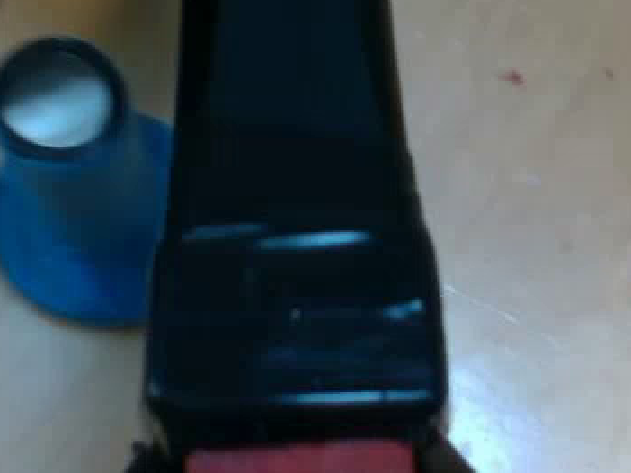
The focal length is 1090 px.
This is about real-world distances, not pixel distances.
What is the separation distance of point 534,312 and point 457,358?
0.021 metres

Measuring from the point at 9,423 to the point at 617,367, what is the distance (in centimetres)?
13.7

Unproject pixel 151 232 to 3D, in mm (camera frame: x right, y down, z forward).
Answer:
(-35, -1, 234)

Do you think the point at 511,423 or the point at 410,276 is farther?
the point at 511,423

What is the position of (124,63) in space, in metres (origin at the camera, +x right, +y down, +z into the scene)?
(-0.046, -0.042, 0.266)

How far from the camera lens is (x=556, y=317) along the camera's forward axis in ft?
0.835

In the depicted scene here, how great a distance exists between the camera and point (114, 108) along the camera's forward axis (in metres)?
0.188

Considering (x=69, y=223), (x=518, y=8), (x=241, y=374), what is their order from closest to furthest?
(x=241, y=374) → (x=69, y=223) → (x=518, y=8)

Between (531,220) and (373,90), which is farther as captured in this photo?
(531,220)

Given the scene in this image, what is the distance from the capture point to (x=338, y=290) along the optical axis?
0.092m

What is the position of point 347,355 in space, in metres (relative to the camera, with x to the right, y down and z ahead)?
(0.003, 0.010, 0.089)

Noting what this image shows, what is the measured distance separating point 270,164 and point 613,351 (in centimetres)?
17.2

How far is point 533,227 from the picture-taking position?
261 mm

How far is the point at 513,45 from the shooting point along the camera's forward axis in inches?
10.83

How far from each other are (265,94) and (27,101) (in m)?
0.095

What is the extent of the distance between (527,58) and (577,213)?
0.041 meters

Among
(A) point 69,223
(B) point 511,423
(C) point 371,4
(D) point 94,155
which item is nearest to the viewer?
(C) point 371,4

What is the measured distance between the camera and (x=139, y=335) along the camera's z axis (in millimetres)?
245

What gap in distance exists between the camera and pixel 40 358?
24.2 cm

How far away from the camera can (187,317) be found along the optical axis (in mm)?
91

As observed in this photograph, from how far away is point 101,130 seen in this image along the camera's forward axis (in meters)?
0.187

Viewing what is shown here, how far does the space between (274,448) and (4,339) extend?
170 millimetres

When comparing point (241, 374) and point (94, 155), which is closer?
point (241, 374)
